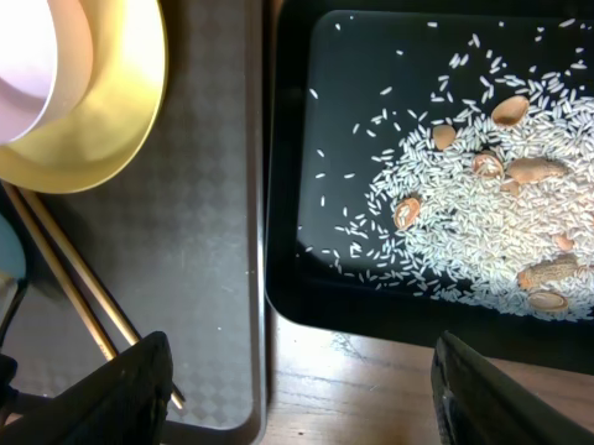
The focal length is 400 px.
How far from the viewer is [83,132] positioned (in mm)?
268

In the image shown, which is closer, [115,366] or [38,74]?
[115,366]

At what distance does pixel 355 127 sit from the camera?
0.235 metres

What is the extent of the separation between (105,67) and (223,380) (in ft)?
0.791

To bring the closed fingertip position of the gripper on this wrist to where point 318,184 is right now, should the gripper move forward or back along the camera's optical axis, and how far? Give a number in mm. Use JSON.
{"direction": "forward", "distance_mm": 155}

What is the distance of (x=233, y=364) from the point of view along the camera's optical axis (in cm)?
31.1

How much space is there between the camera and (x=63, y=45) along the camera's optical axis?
21.0cm

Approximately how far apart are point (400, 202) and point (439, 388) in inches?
6.64

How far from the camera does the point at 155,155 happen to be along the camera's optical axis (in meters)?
0.267

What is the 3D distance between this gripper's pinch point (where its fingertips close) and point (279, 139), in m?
0.161

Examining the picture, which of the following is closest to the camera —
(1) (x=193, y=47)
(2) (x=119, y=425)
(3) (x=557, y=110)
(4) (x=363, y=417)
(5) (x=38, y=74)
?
(2) (x=119, y=425)

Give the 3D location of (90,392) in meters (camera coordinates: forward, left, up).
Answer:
(0.068, 0.035, -0.029)

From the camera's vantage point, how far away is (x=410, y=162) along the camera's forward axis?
23.4cm

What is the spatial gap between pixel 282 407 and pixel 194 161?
20.3cm

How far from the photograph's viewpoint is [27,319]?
340 mm

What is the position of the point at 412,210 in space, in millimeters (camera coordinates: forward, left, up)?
(241, -70, 7)

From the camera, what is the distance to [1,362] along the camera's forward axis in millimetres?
246

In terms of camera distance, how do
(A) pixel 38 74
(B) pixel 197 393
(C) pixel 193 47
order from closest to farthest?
1. (C) pixel 193 47
2. (A) pixel 38 74
3. (B) pixel 197 393

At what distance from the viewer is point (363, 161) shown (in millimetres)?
240

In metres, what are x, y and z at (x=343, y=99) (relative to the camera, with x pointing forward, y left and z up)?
(0.231, -0.027, 0.071)

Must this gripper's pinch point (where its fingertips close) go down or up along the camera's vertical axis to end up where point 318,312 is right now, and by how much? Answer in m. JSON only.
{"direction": "down", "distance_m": 0.022}

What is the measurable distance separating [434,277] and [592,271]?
0.087m

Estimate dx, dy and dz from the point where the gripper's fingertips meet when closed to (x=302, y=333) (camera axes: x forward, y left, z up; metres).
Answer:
(0.198, -0.004, -0.046)

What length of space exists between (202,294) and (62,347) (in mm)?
150

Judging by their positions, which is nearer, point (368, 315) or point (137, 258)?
point (368, 315)

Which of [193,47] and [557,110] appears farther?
[193,47]
